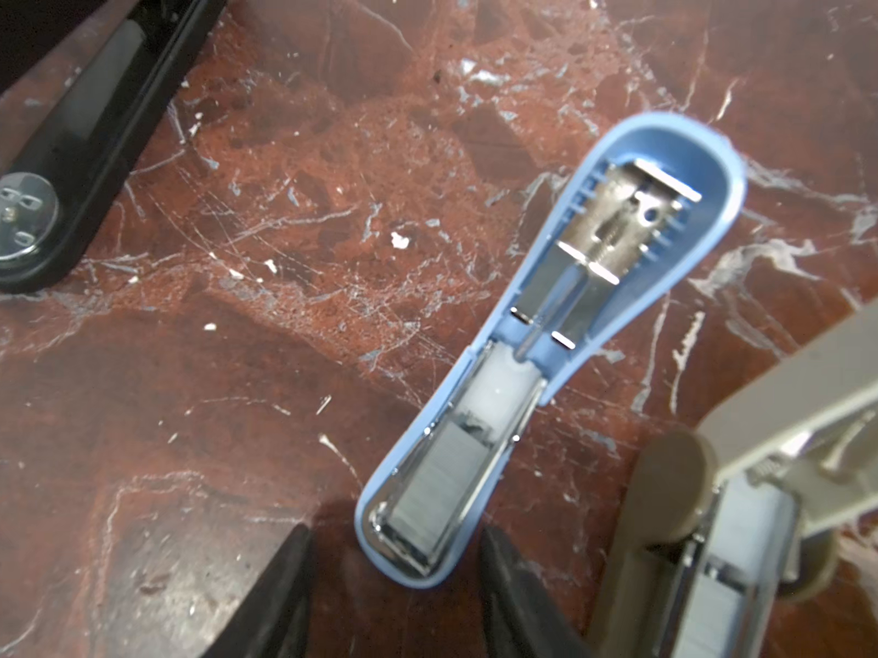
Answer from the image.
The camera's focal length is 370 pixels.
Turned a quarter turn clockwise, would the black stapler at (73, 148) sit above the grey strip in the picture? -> yes
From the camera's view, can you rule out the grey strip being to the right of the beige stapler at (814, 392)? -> yes
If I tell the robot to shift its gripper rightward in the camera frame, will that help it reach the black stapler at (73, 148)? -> no
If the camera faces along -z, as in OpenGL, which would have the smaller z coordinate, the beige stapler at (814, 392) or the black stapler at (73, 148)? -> the black stapler
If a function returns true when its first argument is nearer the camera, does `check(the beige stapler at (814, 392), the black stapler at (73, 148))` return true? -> yes
